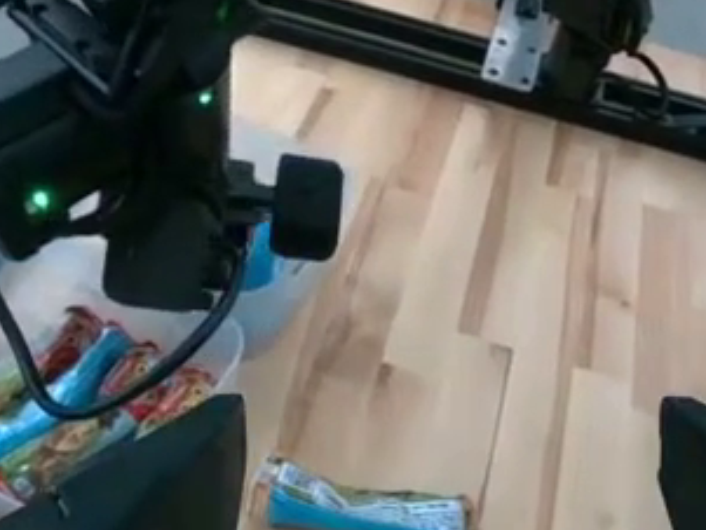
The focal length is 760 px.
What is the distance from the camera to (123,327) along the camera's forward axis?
19.24 inches

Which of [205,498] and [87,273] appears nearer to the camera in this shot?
[205,498]

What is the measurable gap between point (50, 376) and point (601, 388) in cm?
36.6

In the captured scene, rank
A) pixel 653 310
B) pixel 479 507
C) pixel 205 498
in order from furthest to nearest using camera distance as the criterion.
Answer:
pixel 653 310 → pixel 479 507 → pixel 205 498

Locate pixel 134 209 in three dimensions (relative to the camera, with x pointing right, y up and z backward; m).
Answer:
(-0.101, 0.025, -0.358)

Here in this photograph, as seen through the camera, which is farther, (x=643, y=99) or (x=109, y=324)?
(x=643, y=99)

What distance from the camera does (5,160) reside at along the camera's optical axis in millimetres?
299

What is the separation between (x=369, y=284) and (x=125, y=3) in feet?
1.03

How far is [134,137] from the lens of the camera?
0.33 m

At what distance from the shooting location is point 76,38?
30.3cm

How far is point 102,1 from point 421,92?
18.93 inches

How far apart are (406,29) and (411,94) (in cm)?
6.1

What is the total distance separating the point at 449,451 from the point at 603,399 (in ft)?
0.41

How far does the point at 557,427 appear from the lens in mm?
503

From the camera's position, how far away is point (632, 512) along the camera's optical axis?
0.47 m

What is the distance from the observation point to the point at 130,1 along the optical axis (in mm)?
295

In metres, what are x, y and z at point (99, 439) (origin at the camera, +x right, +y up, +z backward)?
(-0.144, -0.100, -0.433)

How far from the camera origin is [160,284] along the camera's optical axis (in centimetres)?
38.4

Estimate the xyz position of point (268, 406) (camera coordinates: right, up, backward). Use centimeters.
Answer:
(-5.4, -9.2, -49.0)

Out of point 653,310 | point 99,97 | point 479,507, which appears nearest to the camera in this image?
point 99,97

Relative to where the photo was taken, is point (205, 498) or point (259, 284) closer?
point (205, 498)

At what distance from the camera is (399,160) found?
2.197 feet

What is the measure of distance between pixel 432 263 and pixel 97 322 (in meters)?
0.25
